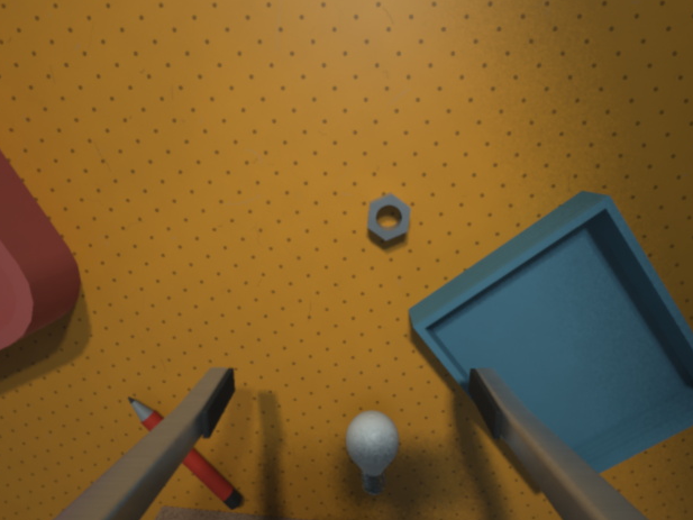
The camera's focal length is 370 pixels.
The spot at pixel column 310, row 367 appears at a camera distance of 8.2 in.
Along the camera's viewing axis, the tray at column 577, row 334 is 7.5 in out.
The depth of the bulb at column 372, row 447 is 7.4 in.
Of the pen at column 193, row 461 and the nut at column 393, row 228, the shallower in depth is the nut.
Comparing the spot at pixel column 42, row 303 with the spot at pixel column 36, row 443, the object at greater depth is the spot at pixel column 36, row 443.
